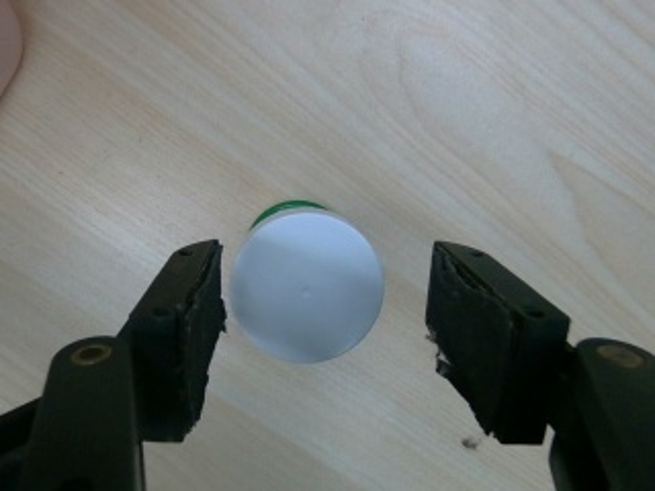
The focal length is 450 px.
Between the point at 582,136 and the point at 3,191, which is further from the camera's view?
the point at 582,136

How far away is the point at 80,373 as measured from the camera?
2.36 inches

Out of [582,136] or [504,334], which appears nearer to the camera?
[504,334]

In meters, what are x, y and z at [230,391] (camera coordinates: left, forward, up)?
(0.039, 0.173, -0.058)

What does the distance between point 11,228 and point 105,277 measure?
3.8 centimetres

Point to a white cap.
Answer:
(308, 283)

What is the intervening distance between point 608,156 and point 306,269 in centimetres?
13.1

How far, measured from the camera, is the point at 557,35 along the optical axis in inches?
6.51

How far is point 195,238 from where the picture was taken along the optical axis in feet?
0.53

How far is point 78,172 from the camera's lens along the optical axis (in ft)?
0.50

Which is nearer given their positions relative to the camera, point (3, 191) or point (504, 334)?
point (504, 334)

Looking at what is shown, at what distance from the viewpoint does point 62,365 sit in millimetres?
62

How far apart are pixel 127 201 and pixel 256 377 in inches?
3.28

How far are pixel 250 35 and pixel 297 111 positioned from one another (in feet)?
0.10

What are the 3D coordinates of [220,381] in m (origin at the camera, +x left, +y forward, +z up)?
(0.043, 0.172, -0.054)

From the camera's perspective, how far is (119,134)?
153 millimetres

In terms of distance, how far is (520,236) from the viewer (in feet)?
0.58

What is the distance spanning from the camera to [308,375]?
0.575ft
